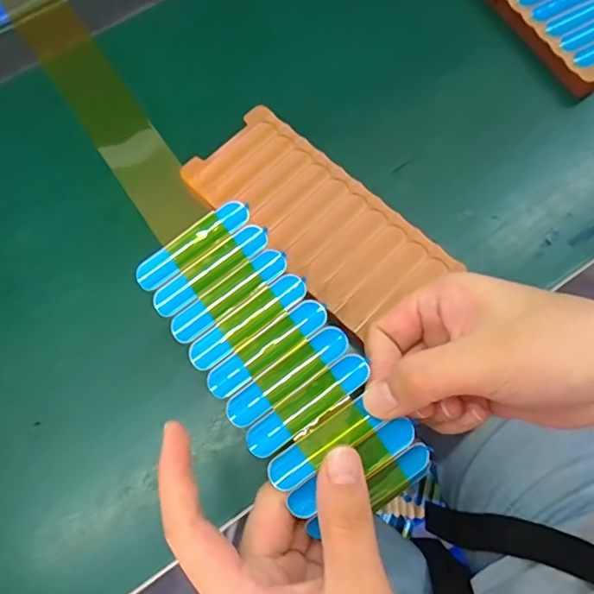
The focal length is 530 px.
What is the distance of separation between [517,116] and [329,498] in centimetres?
29.9

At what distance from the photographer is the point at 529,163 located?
0.351 metres

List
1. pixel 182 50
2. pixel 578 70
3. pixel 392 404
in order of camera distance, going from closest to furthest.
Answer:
pixel 392 404 → pixel 578 70 → pixel 182 50

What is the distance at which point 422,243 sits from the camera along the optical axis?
0.315 m

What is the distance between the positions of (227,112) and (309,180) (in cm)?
9.8

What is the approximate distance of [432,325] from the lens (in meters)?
0.240

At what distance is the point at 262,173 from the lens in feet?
1.096

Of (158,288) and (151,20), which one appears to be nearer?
(158,288)

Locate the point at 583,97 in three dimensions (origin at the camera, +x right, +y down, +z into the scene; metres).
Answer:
(0.199, -0.139, 0.369)

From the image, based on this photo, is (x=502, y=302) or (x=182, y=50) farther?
(x=182, y=50)

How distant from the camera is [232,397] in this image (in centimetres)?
23.4

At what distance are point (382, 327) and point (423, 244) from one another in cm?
9.0

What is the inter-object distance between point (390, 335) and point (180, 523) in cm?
12.0

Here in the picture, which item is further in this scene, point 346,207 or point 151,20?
point 151,20

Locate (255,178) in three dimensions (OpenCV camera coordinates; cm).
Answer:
(-2.6, -7.5, 33.3)

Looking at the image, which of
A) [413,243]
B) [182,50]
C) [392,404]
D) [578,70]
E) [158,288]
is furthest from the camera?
[182,50]

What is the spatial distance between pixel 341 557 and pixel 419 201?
229mm

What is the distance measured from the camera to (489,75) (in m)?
0.379

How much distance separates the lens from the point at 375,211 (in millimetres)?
323

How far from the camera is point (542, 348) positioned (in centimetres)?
20.5

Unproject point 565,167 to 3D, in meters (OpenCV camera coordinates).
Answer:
(0.175, -0.084, 0.346)

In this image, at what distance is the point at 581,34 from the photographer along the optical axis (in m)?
0.366

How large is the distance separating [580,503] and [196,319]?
1.262 feet
